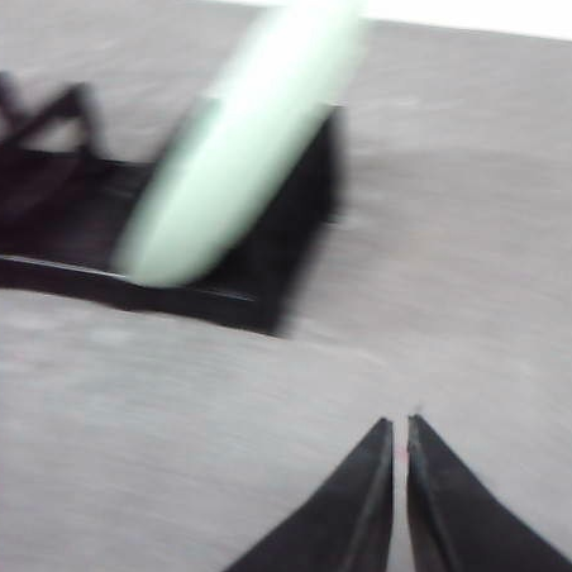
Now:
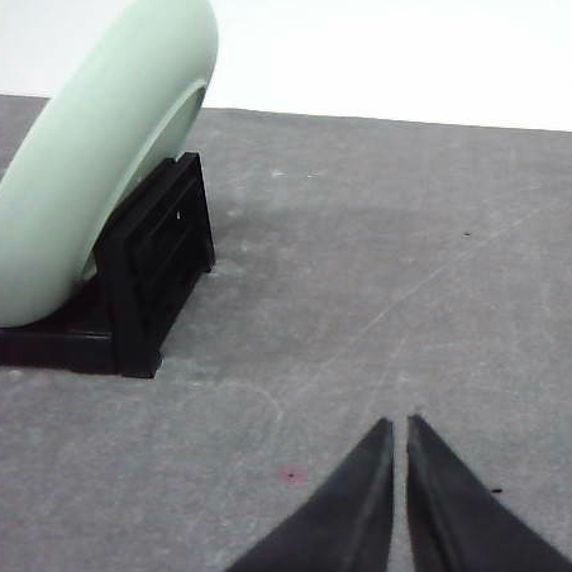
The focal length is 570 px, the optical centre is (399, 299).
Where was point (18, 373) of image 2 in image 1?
[172, 322]
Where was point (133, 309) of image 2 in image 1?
[269, 278]
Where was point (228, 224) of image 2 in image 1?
[360, 166]
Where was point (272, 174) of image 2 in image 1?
[405, 102]
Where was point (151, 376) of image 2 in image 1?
[282, 336]
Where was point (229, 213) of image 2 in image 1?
[361, 152]
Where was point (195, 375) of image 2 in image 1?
[320, 338]
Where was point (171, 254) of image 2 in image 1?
[304, 216]
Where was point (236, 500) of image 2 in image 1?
hidden
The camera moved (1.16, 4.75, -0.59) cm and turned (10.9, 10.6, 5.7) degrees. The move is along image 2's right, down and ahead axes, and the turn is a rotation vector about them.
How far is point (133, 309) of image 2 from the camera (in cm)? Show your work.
Same point in image 1: (269, 278)
Lens distortion: small
With the camera's turn undone = (269, 278) rotated by (-10.9, -10.6, -5.7) degrees = (153, 409)
Shift in y = 409 - 309 = 100 px
Pixels from centre = 409 - 299 = 110 px
Depth = (focal length * move down - pixels from centre * move ahead) / shift = (570 * 4.75 - 110 * (-0.59)) / 100 = (2707.5 - (-64.9)) / 100 = 2772.4 / 100 = 27.7 cm
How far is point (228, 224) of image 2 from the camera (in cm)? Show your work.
Same point in image 1: (360, 166)
Lens distortion: small
With the camera's turn undone = (360, 166) rotated by (-10.9, -10.6, -5.7) degrees = (246, 284)
Shift in y = 284 - 224 = 60 px
Pixels from centre = 284 - 299 = -15 px
Depth = (focal length * move down - pixels from centre * move ahead) / shift = (570 * 4.75 - (-15) * (-0.59)) / 60 = (2707.5 - 8.85) / 60 = 2698.65 / 60 = 45.0 cm
